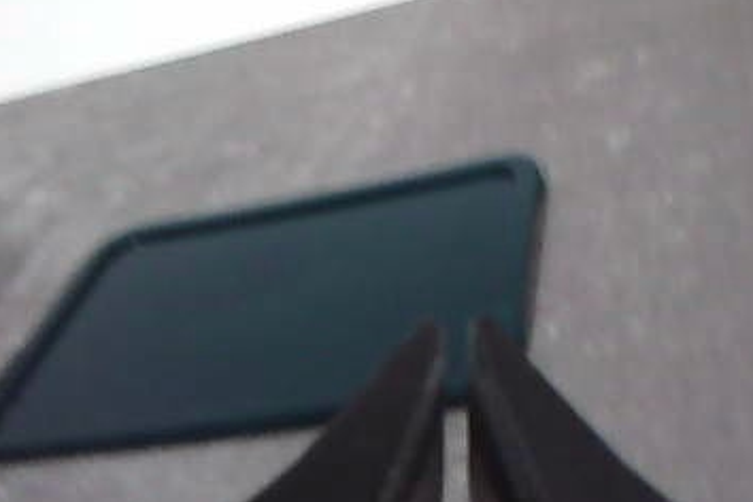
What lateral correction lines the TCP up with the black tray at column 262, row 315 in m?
0.088 m left, more or less.

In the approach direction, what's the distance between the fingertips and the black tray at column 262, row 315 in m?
Roughly 0.279 m ahead of the tips.

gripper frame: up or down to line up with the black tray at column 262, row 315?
Shift down.

